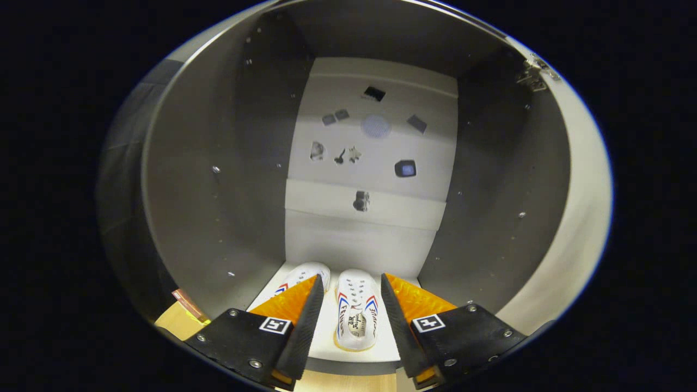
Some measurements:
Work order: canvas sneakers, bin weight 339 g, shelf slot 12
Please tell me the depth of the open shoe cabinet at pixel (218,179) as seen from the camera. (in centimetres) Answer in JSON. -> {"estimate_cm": 16.1}
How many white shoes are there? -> Two
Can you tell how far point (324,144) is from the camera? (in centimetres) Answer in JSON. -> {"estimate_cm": 33.8}
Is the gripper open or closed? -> Open
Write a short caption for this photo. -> A robot gripper reaches toward a pair of white sneakers inside a dark-walled compartment.
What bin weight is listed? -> The listed bin weight is 339 g.
